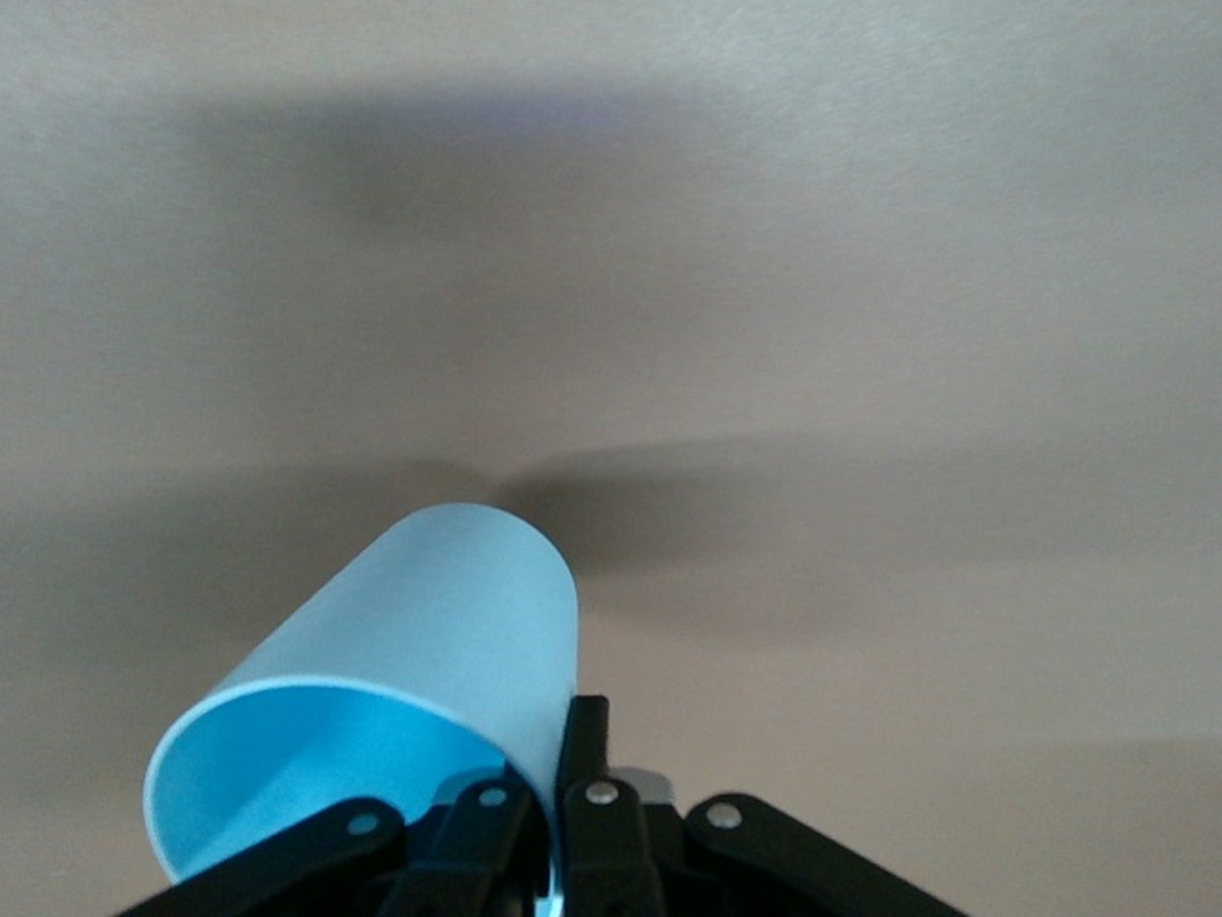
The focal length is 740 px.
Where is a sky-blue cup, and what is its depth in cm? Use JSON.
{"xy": [426, 669], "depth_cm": 12.3}
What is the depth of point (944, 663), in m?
0.252
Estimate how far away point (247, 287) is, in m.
0.200
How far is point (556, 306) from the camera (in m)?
0.201
